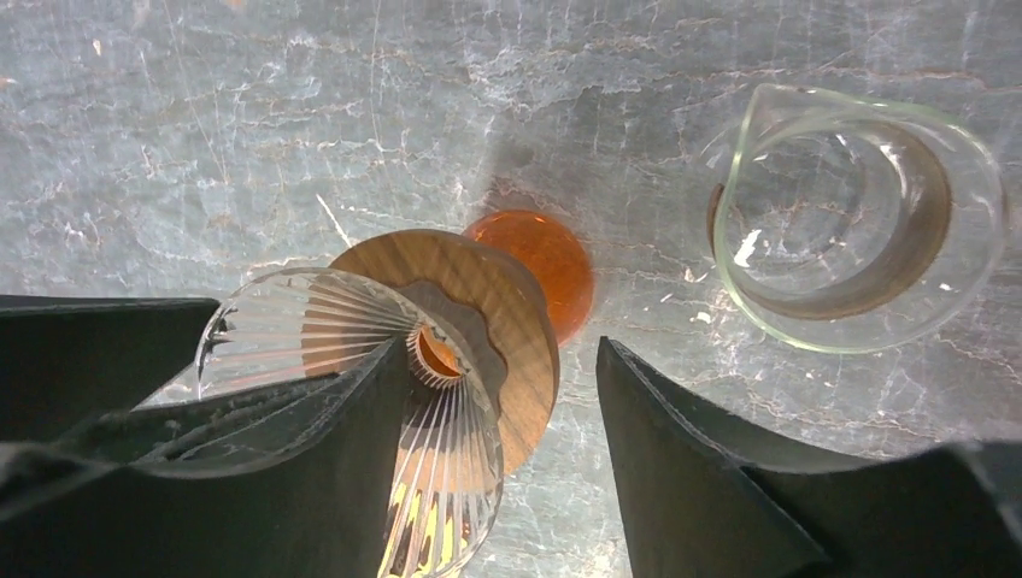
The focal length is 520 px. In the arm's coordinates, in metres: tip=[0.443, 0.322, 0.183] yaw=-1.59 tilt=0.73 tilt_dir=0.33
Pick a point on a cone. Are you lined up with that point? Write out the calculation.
Cone: pixel (450, 447)
Going straight down, the gripper lands at: (523, 328)
Offset right in the picture ≈ -0.029 m
Offset up in the picture ≈ -0.049 m
Picture right, in the arm's axes = (cos(yaw), sin(yaw)) = (cos(-1.59), sin(-1.59)) = (-0.019, -1.000)
Picture up, in the arm's axes = (-sin(yaw), cos(yaw)) = (1.000, -0.019)
Move = offset right · picture right + offset up · picture up = -0.029 · (-0.019, -1.000) + (-0.049) · (1.000, -0.019) = (-0.048, 0.030) m
Target = tip + move = (0.443, 0.322) + (-0.048, 0.030) = (0.395, 0.352) m
Distance to move = √((-0.048)² + 0.030²) = 0.057 m
Lined up (within 0.02 m)? 0.057 ≥ 0.02, so no
